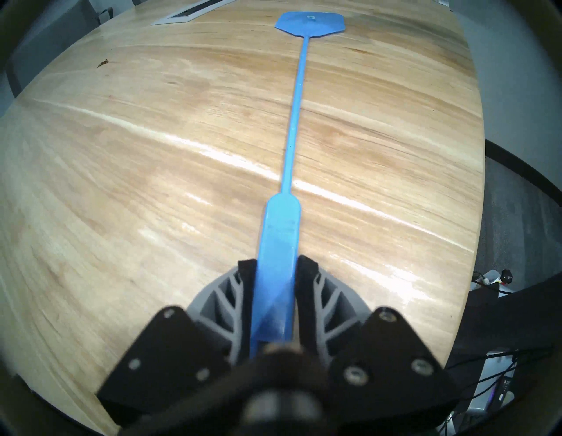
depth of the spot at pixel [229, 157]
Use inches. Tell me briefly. The spot at pixel [229, 157] sits about 6.3 inches away.
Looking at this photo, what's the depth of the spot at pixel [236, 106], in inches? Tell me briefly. It's 7.4 inches away.
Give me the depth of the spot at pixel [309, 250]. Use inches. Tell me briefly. Depth: 4.9 inches.
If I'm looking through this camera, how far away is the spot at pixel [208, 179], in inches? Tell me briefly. Depth: 5.9 inches.
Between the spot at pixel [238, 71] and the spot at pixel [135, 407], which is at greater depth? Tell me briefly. The spot at pixel [238, 71] lies farther out.
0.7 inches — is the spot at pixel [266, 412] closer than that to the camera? no
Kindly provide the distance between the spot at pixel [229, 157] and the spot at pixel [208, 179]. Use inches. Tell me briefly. roughly 1.0 inches
